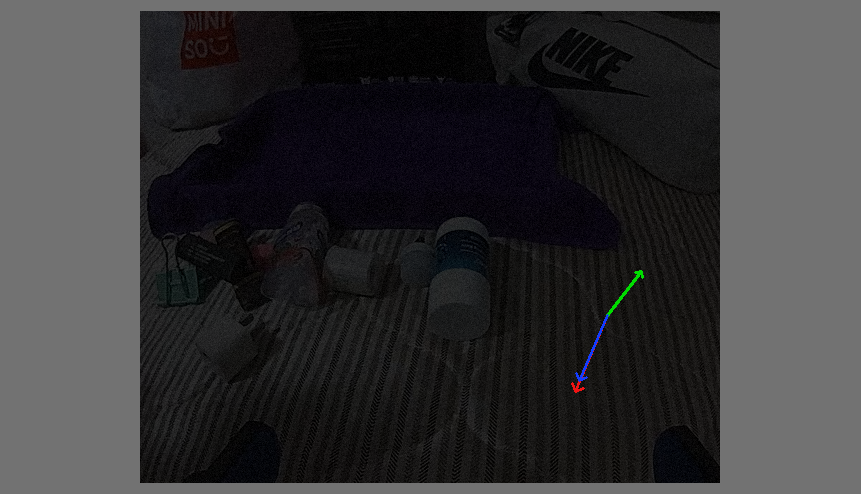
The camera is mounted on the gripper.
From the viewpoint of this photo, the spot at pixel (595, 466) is 186 millimetres away.
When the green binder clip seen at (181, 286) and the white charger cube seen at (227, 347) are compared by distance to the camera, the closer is the white charger cube.
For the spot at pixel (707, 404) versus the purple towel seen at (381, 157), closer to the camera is the spot at pixel (707, 404).
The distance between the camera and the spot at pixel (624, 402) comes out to 211 millimetres.
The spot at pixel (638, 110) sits 346 millimetres from the camera.
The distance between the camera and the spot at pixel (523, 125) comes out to 432 millimetres.
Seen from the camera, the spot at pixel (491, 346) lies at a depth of 250 millimetres.
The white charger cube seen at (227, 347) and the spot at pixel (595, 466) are 215 millimetres apart.
